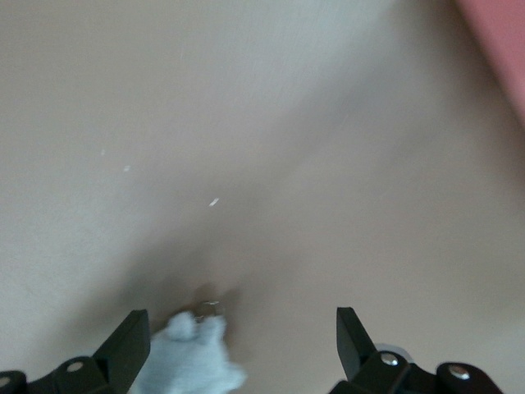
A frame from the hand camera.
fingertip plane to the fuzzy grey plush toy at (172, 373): 11 centimeters.
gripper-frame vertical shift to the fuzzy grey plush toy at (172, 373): Down by 11 centimeters.
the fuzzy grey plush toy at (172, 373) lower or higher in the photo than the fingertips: Lower.
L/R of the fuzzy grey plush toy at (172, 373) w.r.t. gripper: Left.
